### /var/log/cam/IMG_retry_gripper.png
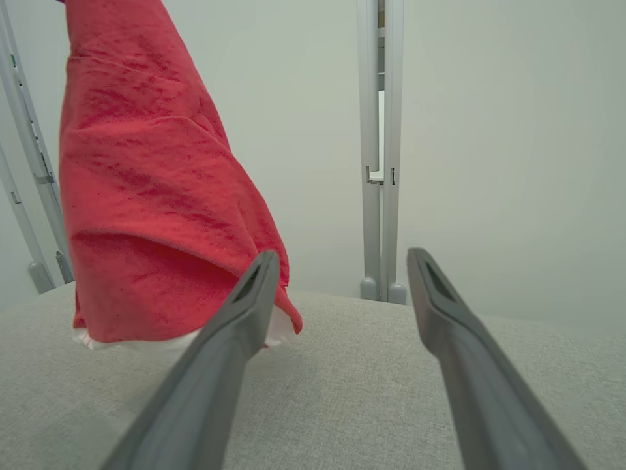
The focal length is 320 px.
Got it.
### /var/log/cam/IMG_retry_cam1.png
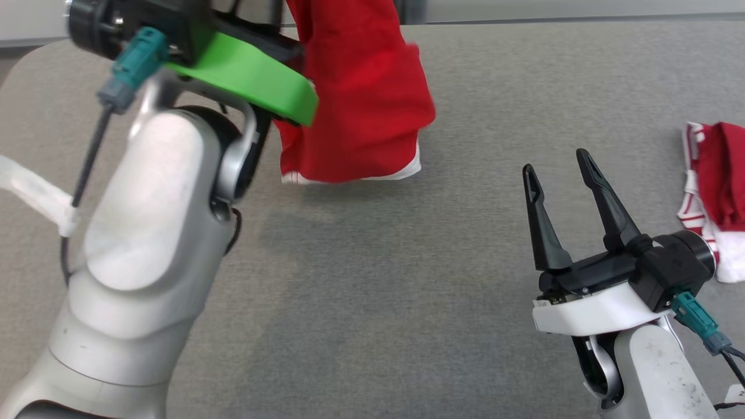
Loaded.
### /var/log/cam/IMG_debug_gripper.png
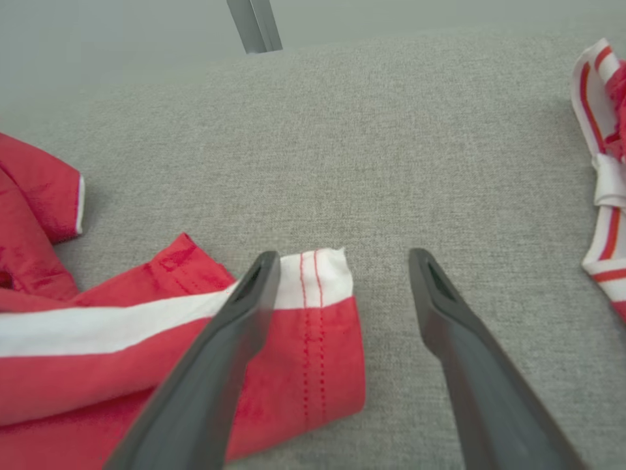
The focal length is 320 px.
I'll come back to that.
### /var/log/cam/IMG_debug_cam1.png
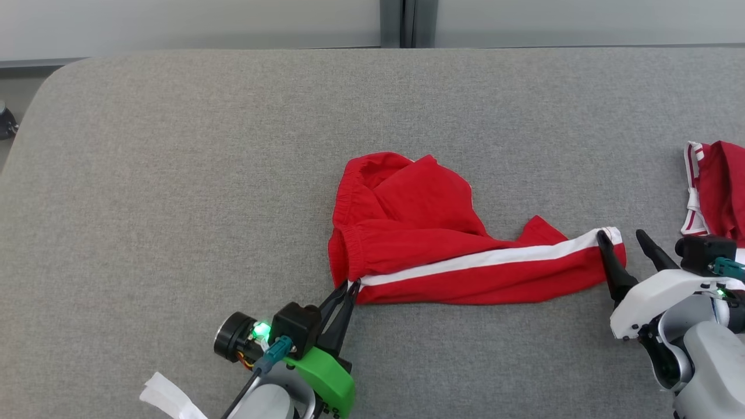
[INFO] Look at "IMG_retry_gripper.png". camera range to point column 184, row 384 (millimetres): 66
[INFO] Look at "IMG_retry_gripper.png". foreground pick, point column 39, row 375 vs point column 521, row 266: point column 39, row 375
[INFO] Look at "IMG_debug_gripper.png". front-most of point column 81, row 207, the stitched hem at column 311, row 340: stitched hem at column 311, row 340
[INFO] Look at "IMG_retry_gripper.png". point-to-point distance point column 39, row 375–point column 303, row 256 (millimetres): 552
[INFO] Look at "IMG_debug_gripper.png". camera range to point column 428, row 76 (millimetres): 218
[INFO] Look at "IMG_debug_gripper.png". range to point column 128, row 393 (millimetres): 104
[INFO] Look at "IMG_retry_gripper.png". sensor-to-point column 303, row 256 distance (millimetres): 818
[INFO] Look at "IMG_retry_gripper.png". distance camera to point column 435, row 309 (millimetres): 81
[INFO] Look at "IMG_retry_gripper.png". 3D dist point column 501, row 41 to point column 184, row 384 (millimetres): 665
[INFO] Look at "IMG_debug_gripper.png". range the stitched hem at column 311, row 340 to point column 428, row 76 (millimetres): 204
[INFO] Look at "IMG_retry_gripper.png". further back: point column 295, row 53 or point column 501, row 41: point column 295, row 53
